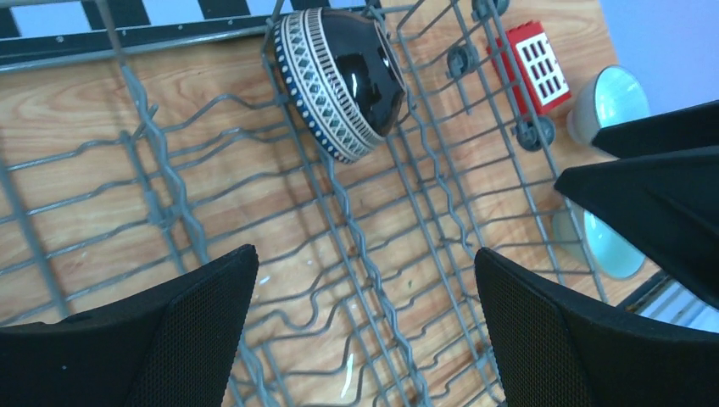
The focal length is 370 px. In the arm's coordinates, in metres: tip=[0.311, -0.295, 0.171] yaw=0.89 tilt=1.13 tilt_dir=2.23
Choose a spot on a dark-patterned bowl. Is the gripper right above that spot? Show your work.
Dark-patterned bowl: pixel (337, 67)
Going straight down, the gripper lands at: (277, 264)
Gap right in the image: about 0.005 m
Gap up in the image: about 0.113 m
Image right, in the arm's axes = (cos(yaw), sin(yaw)) = (cos(0.89), sin(0.89)) = (0.629, 0.777)
Image up, in the arm's axes = (-sin(yaw), cos(yaw)) = (-0.777, 0.629)
Move = gap right * image right + gap up * image up = 0.005 * (0.629, 0.777) + 0.113 * (-0.777, 0.629) = (-0.085, 0.075) m
New position = tip + move = (0.311, -0.295) + (-0.085, 0.075) = (0.226, -0.220) m
Length of the move = sqrt((-0.085)^2 + 0.075^2) = 0.113 m
Lined up (within 0.02 m)? 0.113 >= 0.02, so no
